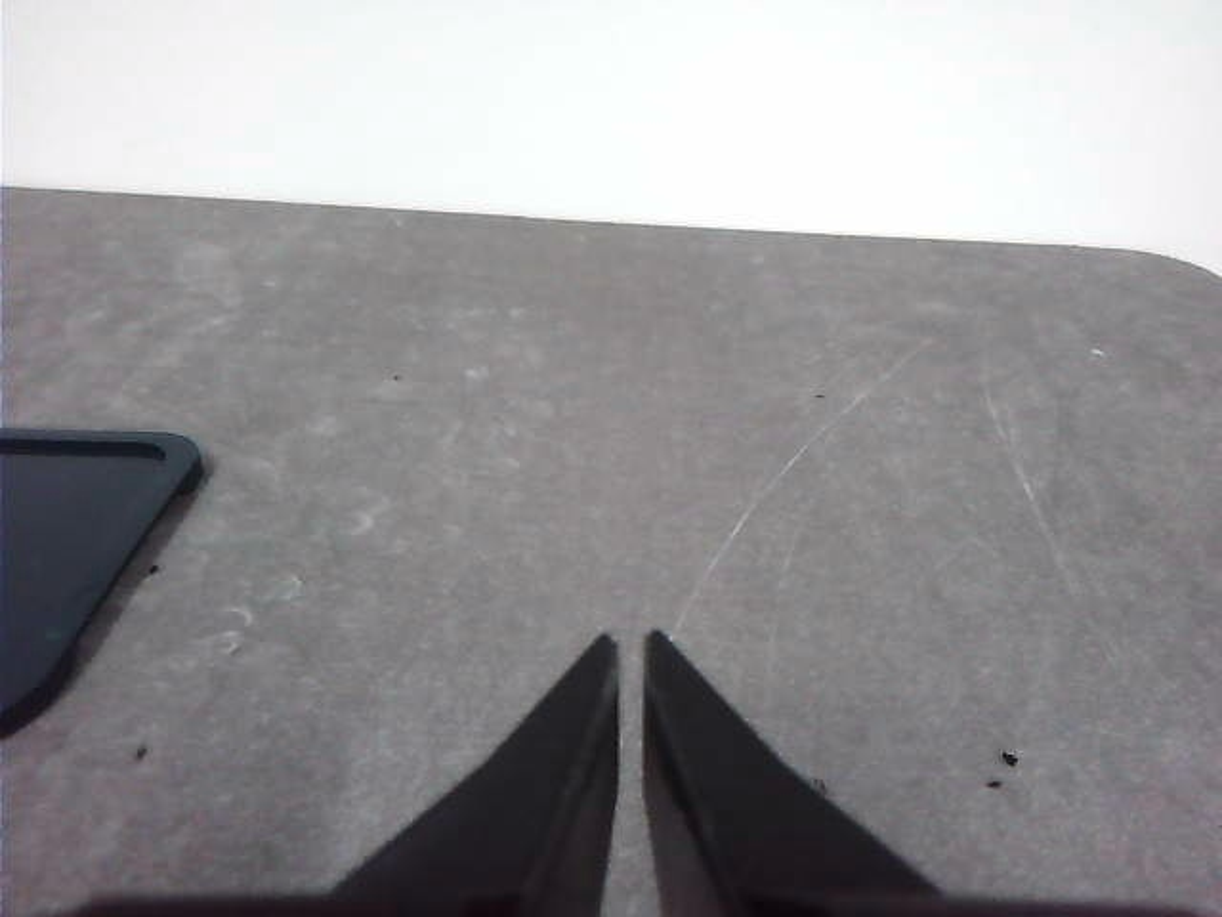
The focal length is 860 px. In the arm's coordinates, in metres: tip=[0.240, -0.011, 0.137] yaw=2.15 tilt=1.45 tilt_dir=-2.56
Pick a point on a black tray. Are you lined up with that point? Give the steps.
Black tray: at (65, 533)
Where the gripper would land if lowered vertically: below the picture
Offset right in the picture ≈ -0.208 m
Offset up in the picture ≈ 0.175 m
Picture right, in the arm's axes = (cos(yaw), sin(yaw)) = (cos(2.15), sin(2.15)) = (-0.547, 0.837)
Picture up, in the arm's axes = (-sin(yaw), cos(yaw)) = (-0.837, -0.547)
Move = offset right * picture right + offset up * picture up = -0.208 * (-0.547, 0.837) + 0.175 * (-0.837, -0.547) = (-0.033, -0.270) m
New position = tip + move = (0.240, -0.011) + (-0.033, -0.270) = (0.207, -0.281) m
Length of the move = sqrt((-0.033)^2 + (-0.270)^2) = 0.272 m
Lined up (within 0.02 m)? 0.272 >= 0.02, so no
